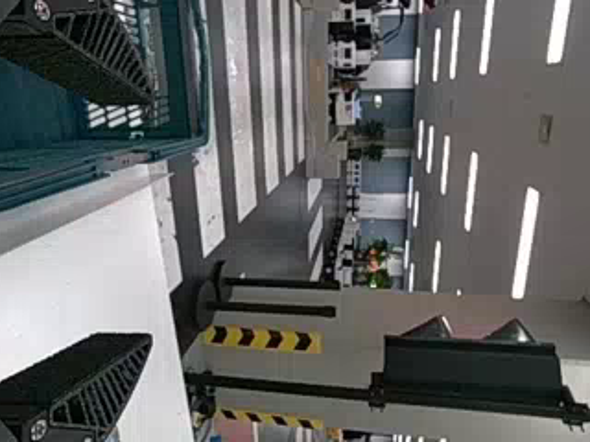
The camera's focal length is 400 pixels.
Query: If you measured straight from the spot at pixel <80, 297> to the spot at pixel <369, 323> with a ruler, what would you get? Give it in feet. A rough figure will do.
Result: 8 ft.
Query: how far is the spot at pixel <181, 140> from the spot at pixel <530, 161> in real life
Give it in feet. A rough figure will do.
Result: 14 ft.
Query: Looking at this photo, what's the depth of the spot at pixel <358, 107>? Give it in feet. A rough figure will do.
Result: 31 ft.
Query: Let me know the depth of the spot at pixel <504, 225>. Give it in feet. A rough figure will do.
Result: 15 ft.
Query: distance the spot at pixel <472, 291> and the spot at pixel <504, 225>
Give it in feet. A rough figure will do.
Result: 5 ft.
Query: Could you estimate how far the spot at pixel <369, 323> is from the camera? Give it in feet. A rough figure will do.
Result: 9 ft.
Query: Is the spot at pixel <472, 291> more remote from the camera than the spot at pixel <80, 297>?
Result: Yes.
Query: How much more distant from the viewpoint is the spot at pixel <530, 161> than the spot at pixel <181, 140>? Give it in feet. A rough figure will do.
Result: 12 ft.
